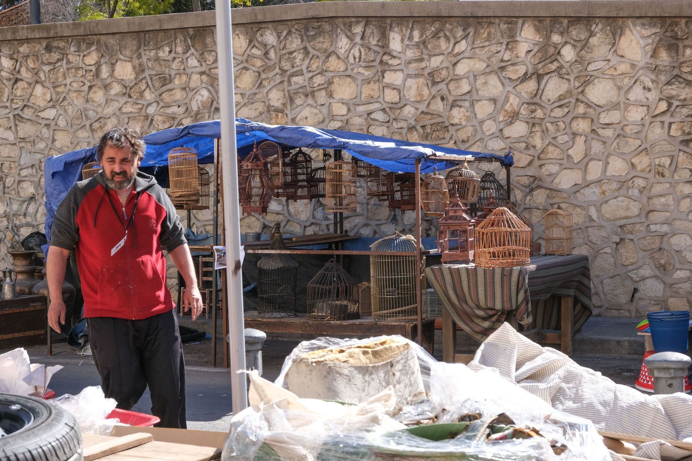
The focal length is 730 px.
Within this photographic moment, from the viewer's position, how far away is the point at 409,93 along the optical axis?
929 cm

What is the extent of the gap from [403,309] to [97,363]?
333 centimetres

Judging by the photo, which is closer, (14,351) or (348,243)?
(14,351)

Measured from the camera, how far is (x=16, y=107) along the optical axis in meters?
10.9

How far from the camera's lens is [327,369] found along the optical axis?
260cm

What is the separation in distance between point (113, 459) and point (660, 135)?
7595mm

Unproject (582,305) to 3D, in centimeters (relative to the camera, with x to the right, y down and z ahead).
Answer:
(240, 76, 739)

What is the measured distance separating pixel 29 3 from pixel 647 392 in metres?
12.6

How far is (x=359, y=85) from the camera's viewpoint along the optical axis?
947cm

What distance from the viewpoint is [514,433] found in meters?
2.16

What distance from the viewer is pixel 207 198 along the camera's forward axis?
1011cm

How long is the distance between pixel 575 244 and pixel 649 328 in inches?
100

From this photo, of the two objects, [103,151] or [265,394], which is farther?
[103,151]

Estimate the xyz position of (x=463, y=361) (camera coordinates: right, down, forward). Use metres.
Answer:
(0.62, 0.69, 3.83)

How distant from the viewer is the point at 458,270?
20.2 feet

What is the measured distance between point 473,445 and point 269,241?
6.54m

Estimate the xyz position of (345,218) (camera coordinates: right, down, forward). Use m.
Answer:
(-0.01, -0.16, 9.57)

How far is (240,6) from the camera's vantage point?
16.2 m

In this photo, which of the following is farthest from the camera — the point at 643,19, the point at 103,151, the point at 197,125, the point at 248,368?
the point at 643,19

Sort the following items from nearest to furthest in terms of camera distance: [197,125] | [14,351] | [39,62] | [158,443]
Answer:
1. [158,443]
2. [14,351]
3. [197,125]
4. [39,62]

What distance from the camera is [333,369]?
2596 millimetres

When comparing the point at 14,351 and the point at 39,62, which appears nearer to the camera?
the point at 14,351

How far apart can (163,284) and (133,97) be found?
7.04 m
